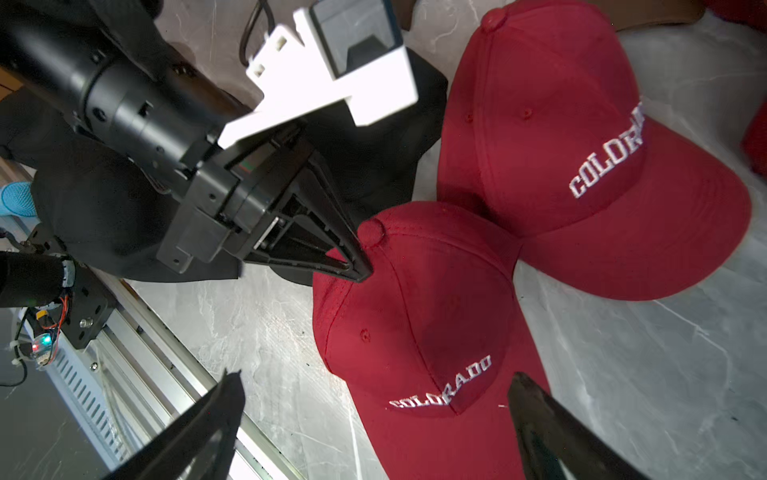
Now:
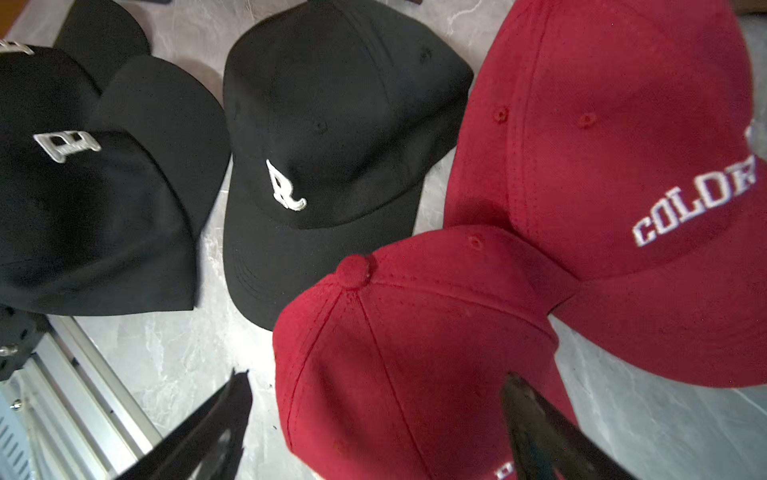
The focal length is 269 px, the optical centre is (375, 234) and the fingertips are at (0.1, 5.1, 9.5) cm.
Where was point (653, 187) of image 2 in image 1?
[577, 155]
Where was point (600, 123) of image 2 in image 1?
[535, 115]
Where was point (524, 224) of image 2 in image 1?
[494, 193]
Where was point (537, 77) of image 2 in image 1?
[489, 89]
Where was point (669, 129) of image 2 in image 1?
[579, 115]
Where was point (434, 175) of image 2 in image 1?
[425, 160]
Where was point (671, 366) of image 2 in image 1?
[608, 287]
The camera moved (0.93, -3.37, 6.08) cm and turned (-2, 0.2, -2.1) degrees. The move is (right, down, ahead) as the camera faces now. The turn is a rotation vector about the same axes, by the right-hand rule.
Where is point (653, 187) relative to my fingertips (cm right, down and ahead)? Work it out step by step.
Match in image 1: (577, 155)
Lens distortion: small
Without the rotation = (577, 155) rotated by (2, -0.2, 2.1) degrees = (581, 152)
Shift in x = 581 - 653 = -72 px
Pixels from centre = 581 - 375 = 206 px
Depth = (focal length * move right - pixels from centre * move ahead) / shift = (269 * 0.93 - 206 * 6.08) / (-72) = (250.17 - 1252.48) / (-72) = -1002.31 / (-72) = 13.9 cm
Right of the camera ~ 14.4 cm
Down from the camera ~ -2.2 cm
Offset = (right, down, depth) - fingertips = (14.4, -2.2, 13.9) - (0.1, 5.1, 9.5) = (14.3, -7.3, 4.4) cm
Between the fingers? no
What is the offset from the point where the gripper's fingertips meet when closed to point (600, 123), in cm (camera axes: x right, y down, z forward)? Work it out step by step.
Match in image 1: (535, 115)
Lens distortion: small
Without the rotation = (535, 115) rotated by (2, -0.2, 2.1) degrees = (541, 110)
Shift in x = 541 - 600 = -59 px
Pixels from centre = 541 - 375 = 166 px
Depth = (focal length * move right - pixels from centre * move ahead) / shift = (269 * 0.93 - 166 * 6.08) / (-59) = (250.17 - 1009.28) / (-59) = -759.11 / (-59) = 12.9 cm
Right of the camera ~ 10.9 cm
Down from the camera ~ -5.0 cm
Offset = (right, down, depth) - fingertips = (10.9, -5.0, 12.9) - (0.1, 5.1, 9.5) = (10.8, -10.1, 3.4) cm
Between the fingers? no
